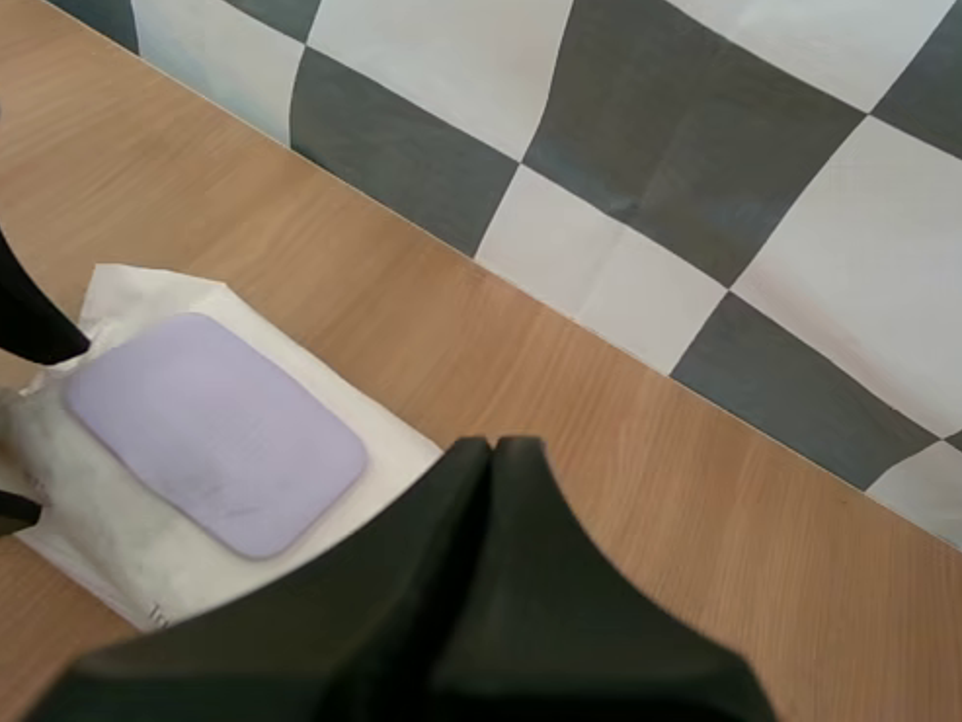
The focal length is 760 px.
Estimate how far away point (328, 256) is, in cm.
47.8
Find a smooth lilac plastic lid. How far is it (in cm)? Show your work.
Location: (221, 434)
Edges: (121, 345), (317, 517)
Size in pixels = sqrt((317 - 121)^2 + (517 - 345)^2) = 261 px
Real size: about 10.9 cm
Distance from the camera = focal length * real size / size in pixels = 760 * 10.9 / 261 = 31.7 cm
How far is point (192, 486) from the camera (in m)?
0.284
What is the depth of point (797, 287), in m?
0.448
